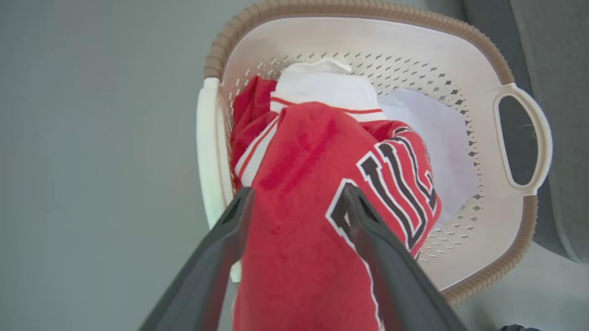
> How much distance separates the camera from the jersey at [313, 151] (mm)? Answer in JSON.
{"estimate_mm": 126}
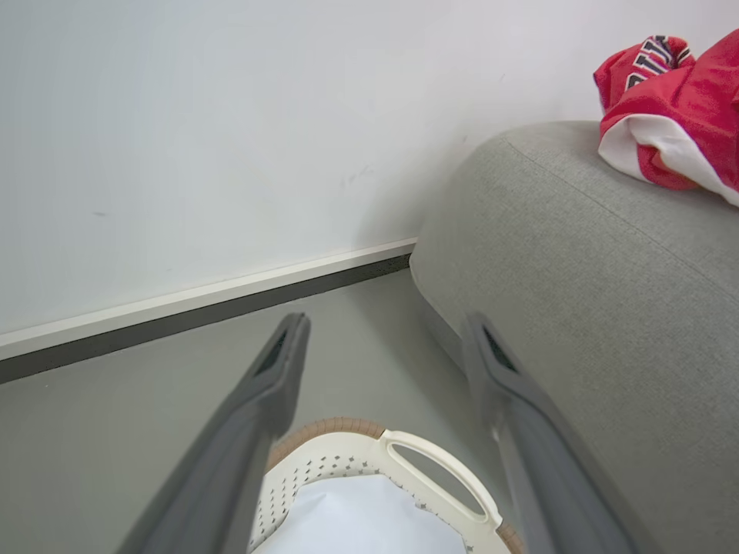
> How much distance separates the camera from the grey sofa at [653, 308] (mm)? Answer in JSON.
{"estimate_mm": 306}
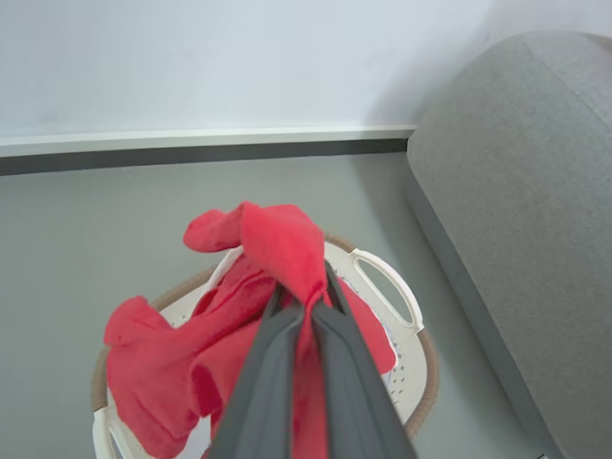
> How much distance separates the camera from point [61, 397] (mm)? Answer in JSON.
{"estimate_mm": 349}
